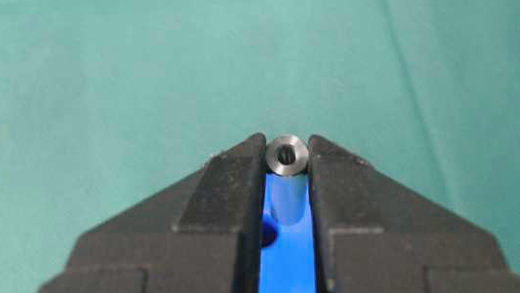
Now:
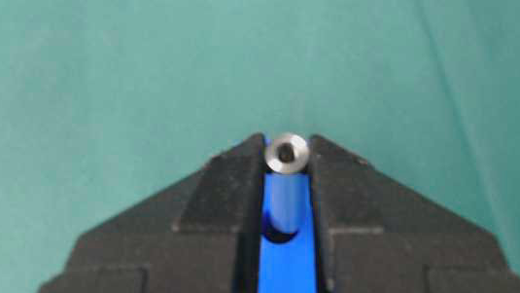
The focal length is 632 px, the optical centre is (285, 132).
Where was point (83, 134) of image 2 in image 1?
[80, 148]
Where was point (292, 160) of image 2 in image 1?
moved
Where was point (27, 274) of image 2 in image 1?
[27, 278]
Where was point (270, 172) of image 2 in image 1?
moved
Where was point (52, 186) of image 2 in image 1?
[50, 196]
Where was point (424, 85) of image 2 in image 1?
[396, 104]
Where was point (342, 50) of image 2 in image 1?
[321, 71]
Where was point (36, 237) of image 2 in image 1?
[36, 243]
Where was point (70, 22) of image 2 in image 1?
[69, 45]
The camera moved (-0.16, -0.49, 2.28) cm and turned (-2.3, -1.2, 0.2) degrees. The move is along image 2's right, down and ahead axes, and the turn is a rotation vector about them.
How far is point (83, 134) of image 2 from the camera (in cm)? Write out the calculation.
Match in image 1: (80, 148)
Lens distortion: small
Without the rotation = (80, 148) rotated by (2.3, 1.2, -0.2) degrees = (95, 123)
Disparity in x = 95 − 83 = 12 px
Pixels from centre = 95 − 285 = -190 px
Depth = (focal length × move right − pixels from centre × move ahead) ÷ disparity = (632 × (-0.16) − (-190) × 2.28) ÷ 12 = (-101.12 − (-433.2)) ÷ 12 = 332.08 ÷ 12 = 27.7 cm
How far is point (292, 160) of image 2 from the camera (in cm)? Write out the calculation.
Match in image 1: it moved, so can't triangulate
Estimated depth ≈ 14.7 cm
